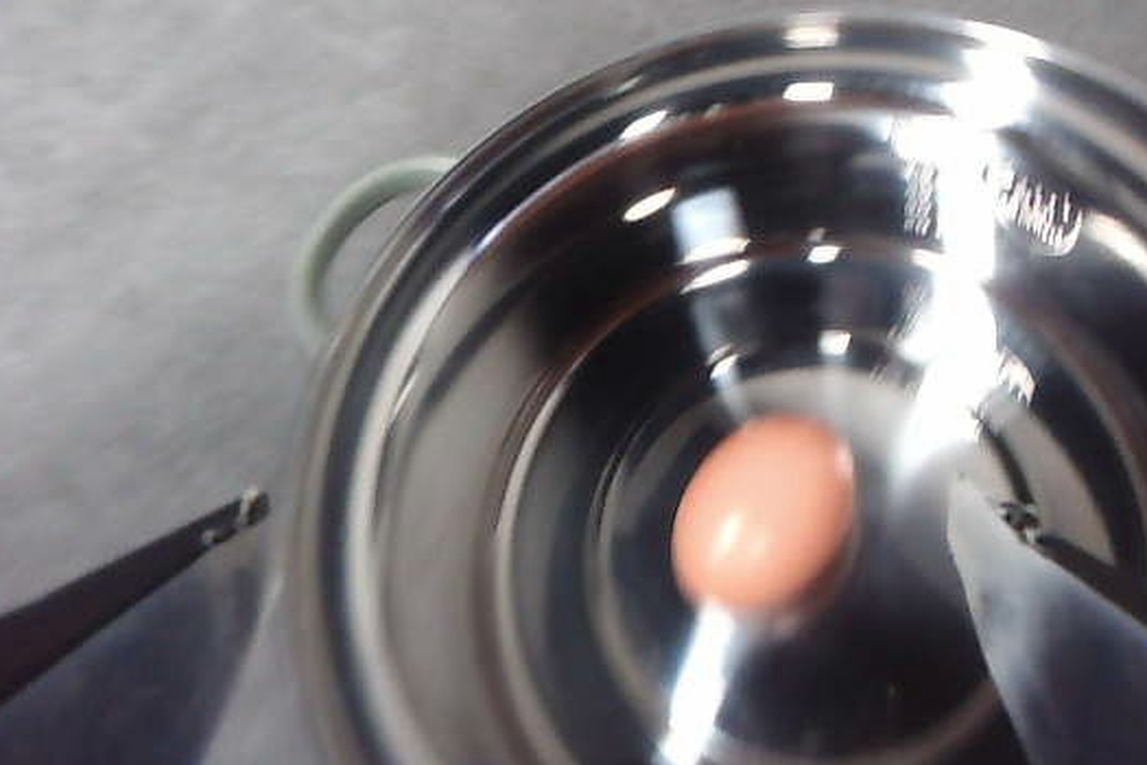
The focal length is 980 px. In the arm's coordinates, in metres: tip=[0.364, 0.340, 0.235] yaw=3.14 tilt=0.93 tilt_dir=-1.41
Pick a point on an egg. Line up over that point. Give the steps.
Egg: at (765, 512)
Spot straight below the gripper: (746, 734)
Error right in the image ≈ 0.013 m
Error up in the image ≈ 0.043 m
Image right, in the arm's axes = (cos(yaw), sin(yaw)) = (cos(3.14), sin(3.14)) = (-1.000, 0.002)
Image up, in the arm's axes = (-sin(yaw), cos(yaw)) = (-0.002, -1.000)
Move = error right × image right + error up × image up = 0.013 × (-1.000, 0.002) + 0.043 × (-0.002, -1.000) = (-0.013, -0.043) m
New position = tip + move = (0.364, 0.340) + (-0.013, -0.043) = (0.351, 0.297) m
Length of the move = √((-0.013)² + (-0.043)²) = 0.045 m
Lined up before moving (within 0.02 m)? 0.045 ≥ 0.02, so no
